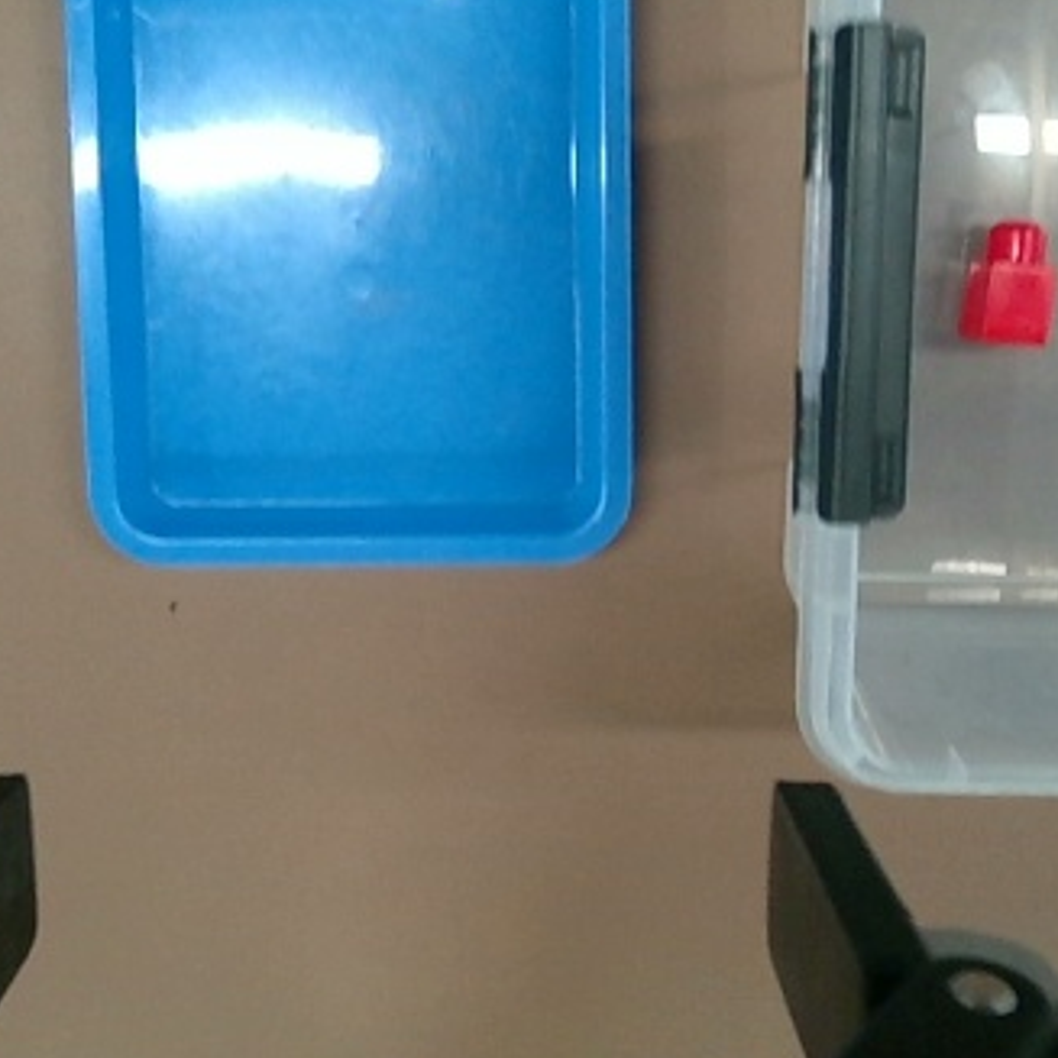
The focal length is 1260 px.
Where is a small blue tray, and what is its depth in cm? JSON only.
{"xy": [351, 63], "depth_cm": 61.0}
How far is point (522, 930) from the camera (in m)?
0.658
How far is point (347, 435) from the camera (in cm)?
63.1
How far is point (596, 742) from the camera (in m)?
0.645
